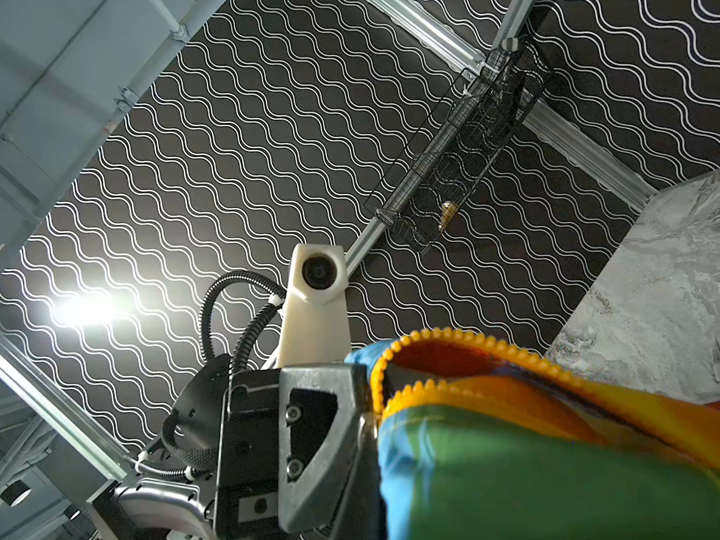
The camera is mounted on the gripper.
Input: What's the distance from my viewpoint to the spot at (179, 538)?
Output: The distance between the lens and the spot at (179, 538) is 38.1cm.
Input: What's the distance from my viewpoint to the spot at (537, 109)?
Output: The distance between the lens and the spot at (537, 109) is 65.9cm.
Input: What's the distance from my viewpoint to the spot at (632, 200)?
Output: The distance between the lens and the spot at (632, 200) is 64.5cm.
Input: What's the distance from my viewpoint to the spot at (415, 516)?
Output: The distance between the lens and the spot at (415, 516) is 6.6cm.
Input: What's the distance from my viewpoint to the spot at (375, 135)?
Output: The distance between the lens and the spot at (375, 135) is 69.8cm.
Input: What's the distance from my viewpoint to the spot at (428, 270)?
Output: The distance between the lens and the spot at (428, 270) is 67.7cm.
